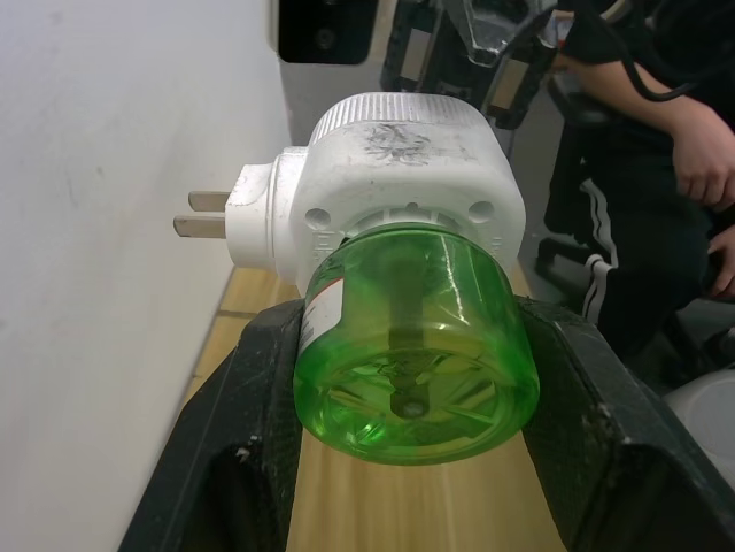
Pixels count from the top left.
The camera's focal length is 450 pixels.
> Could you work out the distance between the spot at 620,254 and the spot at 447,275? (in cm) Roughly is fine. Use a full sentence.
The spot at 620,254 and the spot at 447,275 are 92 cm apart.
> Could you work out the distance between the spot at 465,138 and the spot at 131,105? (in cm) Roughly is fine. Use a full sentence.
The spot at 465,138 and the spot at 131,105 are 25 cm apart.
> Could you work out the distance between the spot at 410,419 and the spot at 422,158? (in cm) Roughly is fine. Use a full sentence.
The spot at 410,419 and the spot at 422,158 are 5 cm apart.
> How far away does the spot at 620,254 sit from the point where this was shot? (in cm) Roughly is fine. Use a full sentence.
Seen from the camera, the spot at 620,254 lies at a depth of 86 cm.
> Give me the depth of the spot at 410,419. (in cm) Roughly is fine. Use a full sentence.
The range from the camera to the spot at 410,419 is 8 cm.
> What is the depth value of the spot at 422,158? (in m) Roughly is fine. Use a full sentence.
The spot at 422,158 sits 0.09 m from the camera.
